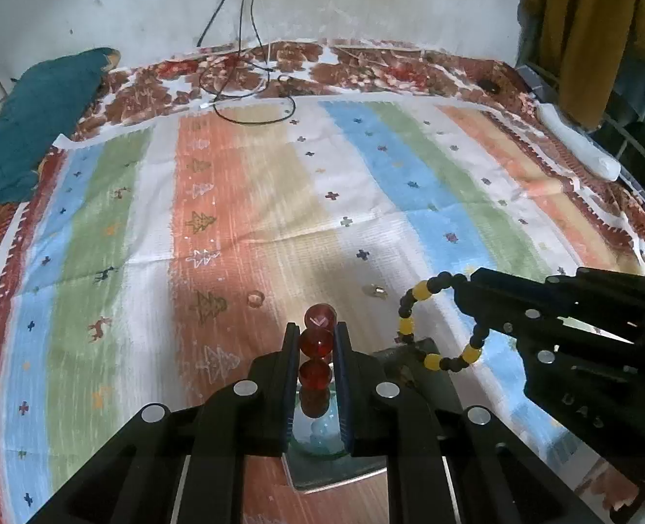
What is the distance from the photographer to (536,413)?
23.9cm

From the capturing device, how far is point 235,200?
15.90 inches

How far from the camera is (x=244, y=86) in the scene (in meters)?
0.649

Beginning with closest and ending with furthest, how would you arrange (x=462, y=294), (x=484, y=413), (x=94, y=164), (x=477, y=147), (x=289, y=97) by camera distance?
(x=484, y=413), (x=462, y=294), (x=94, y=164), (x=477, y=147), (x=289, y=97)

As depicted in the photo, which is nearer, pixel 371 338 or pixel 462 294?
pixel 462 294

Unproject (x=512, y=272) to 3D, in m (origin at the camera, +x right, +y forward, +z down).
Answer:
(0.275, 0.370, 0.015)

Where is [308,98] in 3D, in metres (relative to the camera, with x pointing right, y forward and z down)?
(-0.032, 0.638, -0.389)

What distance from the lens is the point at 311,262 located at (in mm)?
352

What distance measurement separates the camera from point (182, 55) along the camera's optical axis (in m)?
0.700

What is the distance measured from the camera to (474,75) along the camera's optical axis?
85.4cm

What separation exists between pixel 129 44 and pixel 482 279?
1.089 metres

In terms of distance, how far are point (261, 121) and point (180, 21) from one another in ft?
1.832

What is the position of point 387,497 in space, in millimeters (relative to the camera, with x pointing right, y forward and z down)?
(57, 194, 203)

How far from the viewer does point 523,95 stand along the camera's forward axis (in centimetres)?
82.5

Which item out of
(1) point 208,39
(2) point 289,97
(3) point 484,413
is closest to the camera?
(3) point 484,413

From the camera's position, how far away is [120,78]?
62.6 cm

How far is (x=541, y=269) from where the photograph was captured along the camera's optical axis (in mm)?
378

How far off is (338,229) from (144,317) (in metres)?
0.258

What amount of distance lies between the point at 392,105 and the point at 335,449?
725mm

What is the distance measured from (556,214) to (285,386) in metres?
0.648

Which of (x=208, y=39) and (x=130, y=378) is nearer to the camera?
(x=130, y=378)

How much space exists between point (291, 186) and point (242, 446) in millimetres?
404

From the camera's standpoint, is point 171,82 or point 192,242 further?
point 171,82
